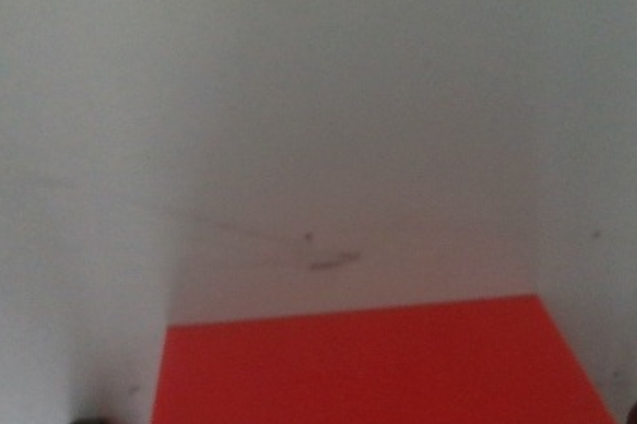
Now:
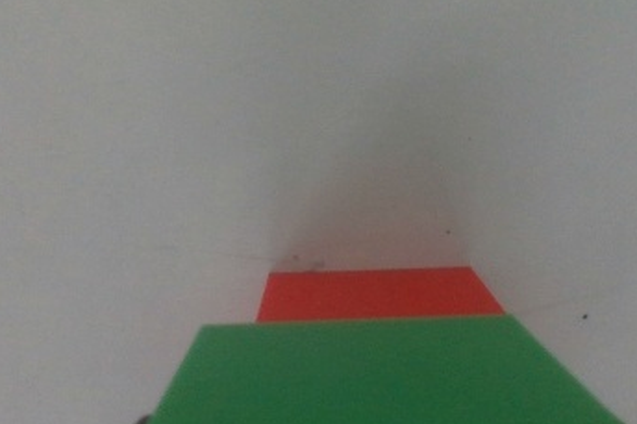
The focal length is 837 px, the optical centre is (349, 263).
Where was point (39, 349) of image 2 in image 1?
out of view
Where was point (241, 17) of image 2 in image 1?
out of view
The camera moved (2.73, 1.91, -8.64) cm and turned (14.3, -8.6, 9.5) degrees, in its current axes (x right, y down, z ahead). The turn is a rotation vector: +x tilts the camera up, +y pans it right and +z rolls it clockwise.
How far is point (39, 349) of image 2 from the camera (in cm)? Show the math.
Match in image 1: out of view, so can't triangulate
Depth by eye ≈ 19.2 cm
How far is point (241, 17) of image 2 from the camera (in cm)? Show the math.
Match in image 1: out of view, so can't triangulate
Depth by eye ≈ 18.3 cm
